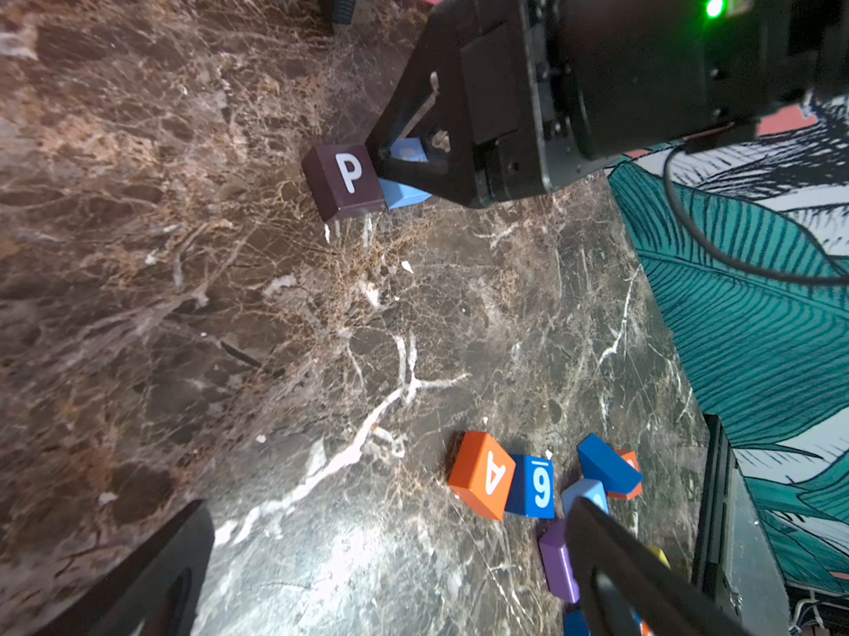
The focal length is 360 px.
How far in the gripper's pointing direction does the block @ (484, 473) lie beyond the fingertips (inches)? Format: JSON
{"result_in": 2.6}
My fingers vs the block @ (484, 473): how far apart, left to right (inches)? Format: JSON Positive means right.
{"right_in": 1.9}
